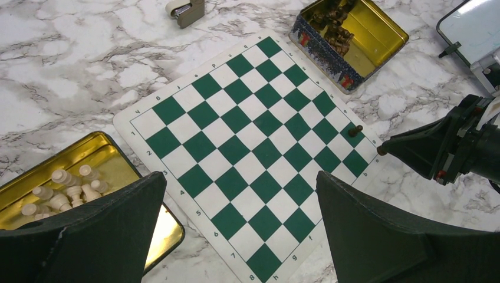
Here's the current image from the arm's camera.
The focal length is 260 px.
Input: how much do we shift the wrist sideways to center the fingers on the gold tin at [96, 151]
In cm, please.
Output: Left by 20.2 centimetres.
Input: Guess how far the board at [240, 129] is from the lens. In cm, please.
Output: Approx. 40.5 centimetres.
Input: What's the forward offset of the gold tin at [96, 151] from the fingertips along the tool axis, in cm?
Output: Approx. 13.2 centimetres.
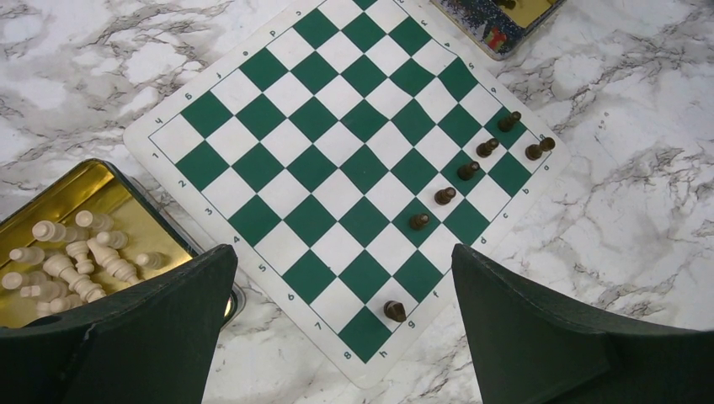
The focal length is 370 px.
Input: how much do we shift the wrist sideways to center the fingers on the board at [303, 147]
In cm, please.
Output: Left by 4.8 centimetres.
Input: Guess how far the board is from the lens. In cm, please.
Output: Approx. 36.3 centimetres.
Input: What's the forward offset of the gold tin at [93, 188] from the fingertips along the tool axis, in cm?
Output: Approx. 13.6 centimetres.
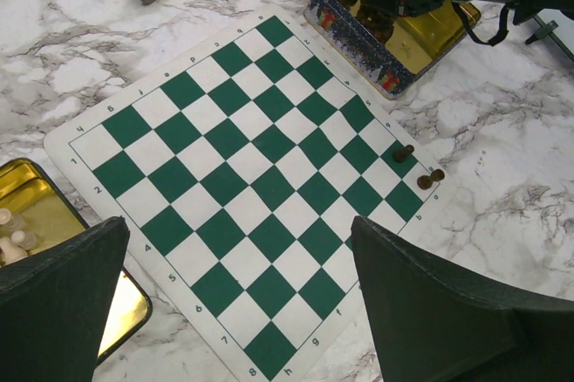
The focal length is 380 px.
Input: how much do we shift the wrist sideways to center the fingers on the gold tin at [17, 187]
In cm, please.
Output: Left by 20.7 centimetres.
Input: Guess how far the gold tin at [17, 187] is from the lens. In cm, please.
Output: Approx. 33.7 centimetres.
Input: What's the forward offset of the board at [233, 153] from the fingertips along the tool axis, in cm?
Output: Approx. 19.9 centimetres.
